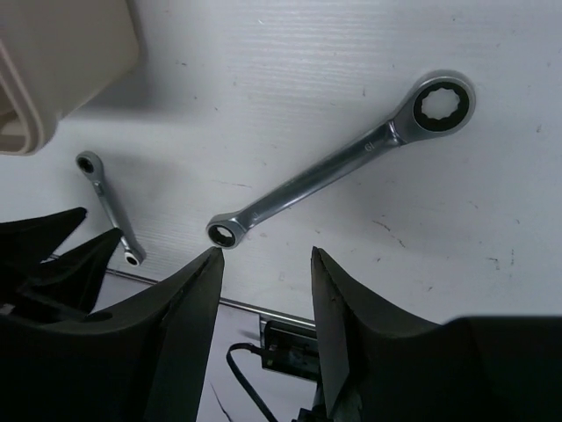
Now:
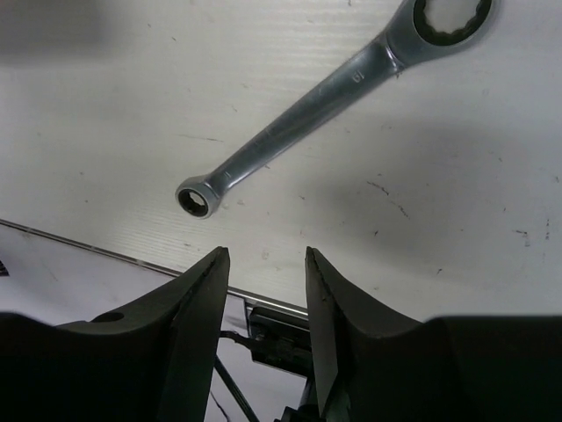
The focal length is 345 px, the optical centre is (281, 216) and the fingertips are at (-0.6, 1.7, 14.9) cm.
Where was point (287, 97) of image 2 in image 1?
[310, 157]
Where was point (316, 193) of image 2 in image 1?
[330, 229]
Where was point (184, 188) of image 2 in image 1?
[215, 224]
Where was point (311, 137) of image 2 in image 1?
[329, 187]
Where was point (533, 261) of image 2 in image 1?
[503, 280]
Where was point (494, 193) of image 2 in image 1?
[472, 231]
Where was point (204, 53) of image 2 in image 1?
[241, 120]
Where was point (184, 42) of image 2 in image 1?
[225, 112]
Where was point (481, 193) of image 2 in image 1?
[462, 231]
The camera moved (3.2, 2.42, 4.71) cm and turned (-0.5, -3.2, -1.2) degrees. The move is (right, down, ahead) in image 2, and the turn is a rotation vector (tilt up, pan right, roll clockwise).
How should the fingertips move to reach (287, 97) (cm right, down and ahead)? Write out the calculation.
Match in image 1: (310, 157)
Lens distortion: small
Corrected for the turn = (310, 157) rotated by (0.5, 3.2, 1.2) degrees = (331, 154)
Disparity in y = 154 - 97 = 57 px
Pixels from centre = 154 - 216 = -62 px
Depth = (focal length · move down - pixels from centre · move ahead) / disparity = (345 · 2.42 - (-62) · 4.71) / 57 = (834.9 - (-292.02)) / 57 = 1126.92 / 57 = 19.8 cm
Right of the camera = (x - centre x) · depth / focal length = (287 - 281) · 19.8 / 345 = 0.3 cm
Down from the camera = (y - centre y) · depth / focal length = (97 - 216) · 19.8 / 345 = -6.8 cm
From the fingertips = (right, down, depth) - fingertips = (0.3, -6.8, 19.8) - (-0.6, 1.7, 14.9) = (0.9, -8.5, 4.9) cm
Would the fingertips close on that exact spot? no
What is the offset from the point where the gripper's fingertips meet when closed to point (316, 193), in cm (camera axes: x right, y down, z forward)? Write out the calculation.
Match in image 1: (330, 229)
Lens distortion: small
Corrected for the turn = (330, 229) rotated by (0.5, 3.2, 1.2) degrees = (350, 227)
Disparity in x = 350 - 316 = 34 px
Pixels from centre = 350 - 281 = 69 px
Depth = (focal length · move right - pixels from centre · move ahead) / disparity = (345 · 3.2 - 69 · 4.71) / 34 = (1104 - 324.99) / 34 = 779.01 / 34 = 22.9 cm
Right of the camera = (x - centre x) · depth / focal length = (316 - 281) · 22.9 / 345 = 2.3 cm
Down from the camera = (y - centre y) · depth / focal length = (193 - 216) · 22.9 / 345 = -1.5 cm
From the fingertips = (right, down, depth) - fingertips = (2.3, -1.5, 22.9) - (-0.6, 1.7, 14.9) = (2.9, -3.2, 8.0) cm
Would the fingertips close on that exact spot? no
